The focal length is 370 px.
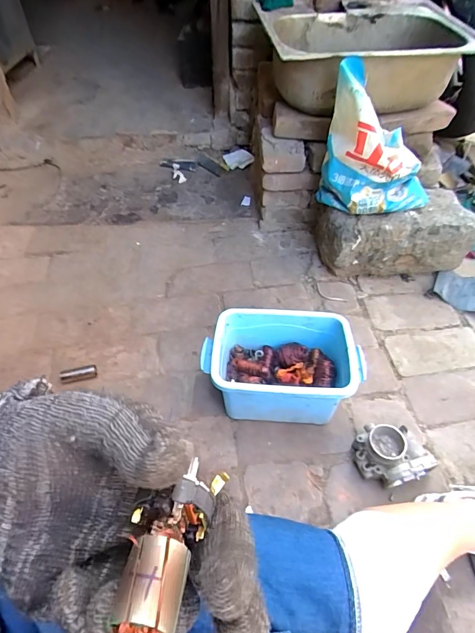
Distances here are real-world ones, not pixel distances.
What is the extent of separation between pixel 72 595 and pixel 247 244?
3.410 ft

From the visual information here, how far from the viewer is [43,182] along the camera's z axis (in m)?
1.35

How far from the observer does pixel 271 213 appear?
112.3cm

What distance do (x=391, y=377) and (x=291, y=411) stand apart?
0.878 feet

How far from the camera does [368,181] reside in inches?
32.74

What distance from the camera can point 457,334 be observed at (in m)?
0.90

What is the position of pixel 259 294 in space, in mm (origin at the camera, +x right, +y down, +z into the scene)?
(57, -59, 992)

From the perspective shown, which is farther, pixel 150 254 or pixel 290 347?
pixel 150 254

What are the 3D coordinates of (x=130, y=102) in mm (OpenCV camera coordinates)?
(-453, -906, 1585)

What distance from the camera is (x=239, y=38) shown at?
3.652 ft

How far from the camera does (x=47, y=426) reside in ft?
0.52

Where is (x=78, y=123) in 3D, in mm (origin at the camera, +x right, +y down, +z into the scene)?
(-604, -732, 1421)

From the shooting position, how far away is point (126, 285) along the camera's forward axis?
104.4cm

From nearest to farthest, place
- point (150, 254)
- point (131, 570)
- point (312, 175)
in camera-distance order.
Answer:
point (131, 570), point (312, 175), point (150, 254)

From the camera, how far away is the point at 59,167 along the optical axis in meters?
1.41

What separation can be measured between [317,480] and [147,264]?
734 millimetres

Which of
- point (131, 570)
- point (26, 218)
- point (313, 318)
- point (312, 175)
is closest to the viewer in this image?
point (131, 570)

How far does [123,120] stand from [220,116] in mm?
421

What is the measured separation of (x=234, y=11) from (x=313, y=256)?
0.74m

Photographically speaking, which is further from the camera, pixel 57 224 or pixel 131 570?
pixel 57 224

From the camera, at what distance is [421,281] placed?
1.00 m

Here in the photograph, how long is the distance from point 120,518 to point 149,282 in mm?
907

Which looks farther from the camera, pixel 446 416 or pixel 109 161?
pixel 109 161
